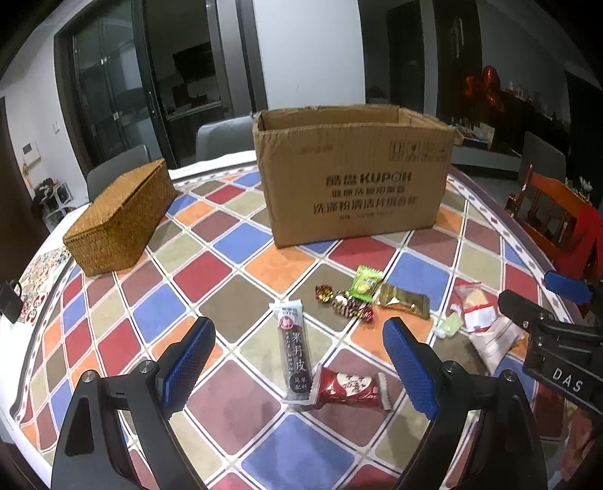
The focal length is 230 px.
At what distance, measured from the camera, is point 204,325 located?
101 mm

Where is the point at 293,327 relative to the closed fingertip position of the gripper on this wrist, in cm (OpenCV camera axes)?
(-0.4, 2.7, 6.7)

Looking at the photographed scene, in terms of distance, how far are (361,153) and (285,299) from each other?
0.556 feet

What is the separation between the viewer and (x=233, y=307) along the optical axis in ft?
0.781

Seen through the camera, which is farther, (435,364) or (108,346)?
(108,346)

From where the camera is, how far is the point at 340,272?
0.848ft

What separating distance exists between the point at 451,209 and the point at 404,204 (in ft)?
0.481

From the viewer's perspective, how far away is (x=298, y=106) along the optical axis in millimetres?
1145

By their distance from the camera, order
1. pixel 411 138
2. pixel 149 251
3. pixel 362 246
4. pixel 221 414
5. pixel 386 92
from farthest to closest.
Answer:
pixel 386 92 → pixel 149 251 → pixel 362 246 → pixel 411 138 → pixel 221 414

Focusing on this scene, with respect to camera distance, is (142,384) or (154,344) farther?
(154,344)

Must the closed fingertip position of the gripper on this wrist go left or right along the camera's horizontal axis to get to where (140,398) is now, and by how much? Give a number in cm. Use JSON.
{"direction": "left", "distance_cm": 5.1}

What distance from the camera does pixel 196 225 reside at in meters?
0.362

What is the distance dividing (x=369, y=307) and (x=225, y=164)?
539mm

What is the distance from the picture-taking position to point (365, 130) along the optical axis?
0.637 feet

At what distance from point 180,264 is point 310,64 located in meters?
1.290

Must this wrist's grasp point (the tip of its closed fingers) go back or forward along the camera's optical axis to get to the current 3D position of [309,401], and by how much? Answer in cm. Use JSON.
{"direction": "forward", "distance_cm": 2.1}

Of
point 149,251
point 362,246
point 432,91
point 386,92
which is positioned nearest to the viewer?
point 362,246

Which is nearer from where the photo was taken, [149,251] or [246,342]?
[246,342]

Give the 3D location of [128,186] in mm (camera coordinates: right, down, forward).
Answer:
(-323, -133, 338)

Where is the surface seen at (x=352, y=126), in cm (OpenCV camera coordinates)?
(5.1, -12.3, 19.1)

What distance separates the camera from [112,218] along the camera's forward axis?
25.5 centimetres

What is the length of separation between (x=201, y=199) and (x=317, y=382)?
0.409 metres

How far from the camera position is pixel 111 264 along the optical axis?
0.291m

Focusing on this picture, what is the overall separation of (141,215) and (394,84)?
358.0cm

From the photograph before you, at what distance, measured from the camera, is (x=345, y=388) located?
151 millimetres

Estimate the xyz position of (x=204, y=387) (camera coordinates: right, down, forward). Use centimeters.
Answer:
(-8.5, 11.9, 17.4)

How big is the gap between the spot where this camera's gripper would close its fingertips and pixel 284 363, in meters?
0.084
